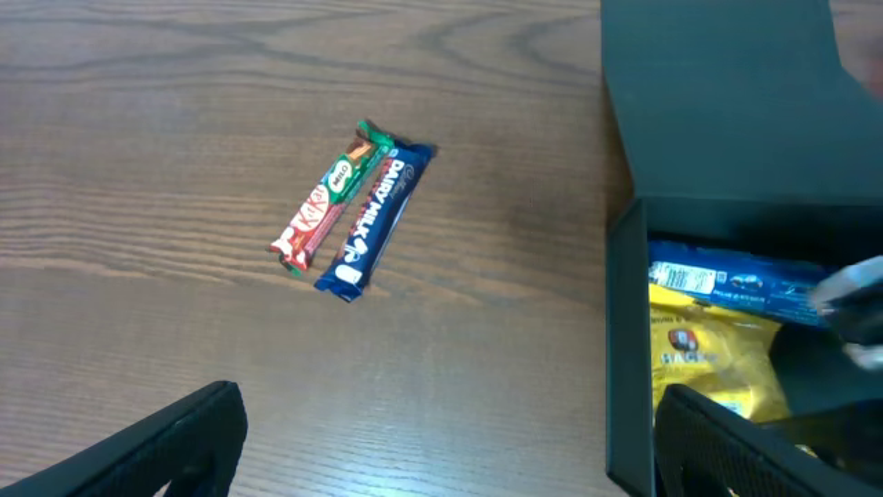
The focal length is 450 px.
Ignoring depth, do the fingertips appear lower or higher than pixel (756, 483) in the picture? higher
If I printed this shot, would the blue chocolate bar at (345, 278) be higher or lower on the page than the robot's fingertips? higher
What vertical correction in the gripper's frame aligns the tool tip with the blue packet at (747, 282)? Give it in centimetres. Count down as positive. 8.0
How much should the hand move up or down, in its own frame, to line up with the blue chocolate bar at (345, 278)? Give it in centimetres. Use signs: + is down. 10.3
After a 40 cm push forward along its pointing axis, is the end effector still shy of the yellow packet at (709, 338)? no
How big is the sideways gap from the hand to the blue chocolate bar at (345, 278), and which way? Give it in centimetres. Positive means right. -7.8
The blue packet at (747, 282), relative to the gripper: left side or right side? right
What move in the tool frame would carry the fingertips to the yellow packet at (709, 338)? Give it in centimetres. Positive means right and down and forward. [17.1, 10.6, 16.2]
